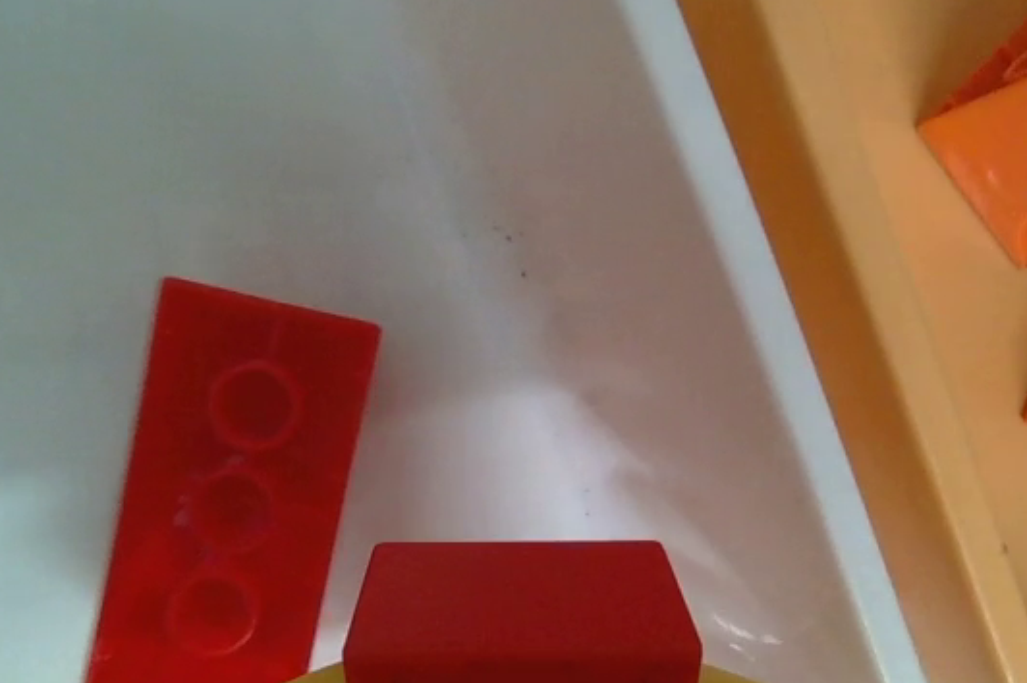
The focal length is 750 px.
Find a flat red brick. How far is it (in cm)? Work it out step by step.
Location: (228, 494)
Edge pixels: (122, 489), (336, 535)
Apparent size = √((336 − 122)² + (535 − 489)²) = 219 px
True size ≈ 3.1 cm
Depth = focal length × true size / apparent size = 750 × 3.1 / 219 = 10.6 cm
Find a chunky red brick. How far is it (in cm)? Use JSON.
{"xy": [520, 660], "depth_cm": 6.7}
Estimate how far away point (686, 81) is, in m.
0.076
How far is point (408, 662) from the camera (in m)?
0.067
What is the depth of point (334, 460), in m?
0.112
